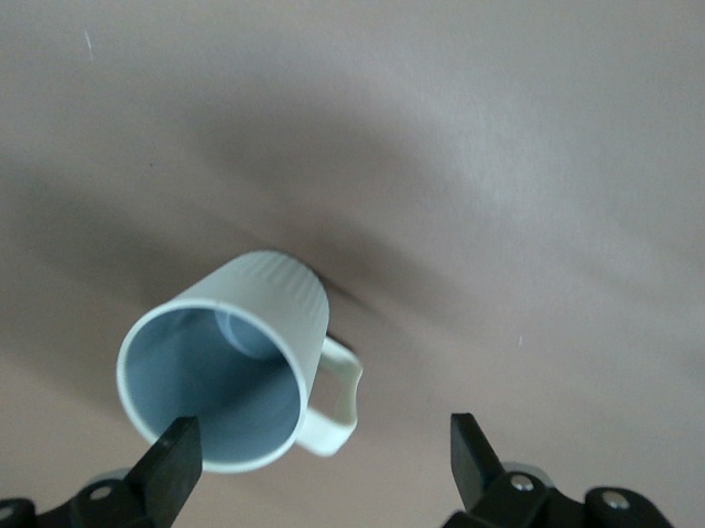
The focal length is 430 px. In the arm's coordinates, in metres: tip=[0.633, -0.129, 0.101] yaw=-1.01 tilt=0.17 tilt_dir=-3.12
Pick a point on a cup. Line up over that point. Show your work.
Cup: pixel (228, 354)
Spot straight below the gripper: (352, 313)
Error right in the picture ≈ -0.076 m
Error up in the picture ≈ -0.021 m
Picture right, in the arm's axes = (cos(yaw), sin(yaw)) = (cos(-1.01), sin(-1.01)) = (0.532, -0.847)
Picture up, in the arm's axes = (-sin(yaw), cos(yaw)) = (0.847, 0.532)
Move = error right * picture right + error up * picture up = -0.076 * (0.532, -0.847) + (-0.021) * (0.847, 0.532) = (-0.058, 0.053) m
New position = tip + move = (0.633, -0.129) + (-0.058, 0.053) = (0.575, -0.076) m
Distance to move = sqrt((-0.058)^2 + 0.053^2) = 0.079 m
Already lined up (within 0.02 m)? 0.079 >= 0.02, so no
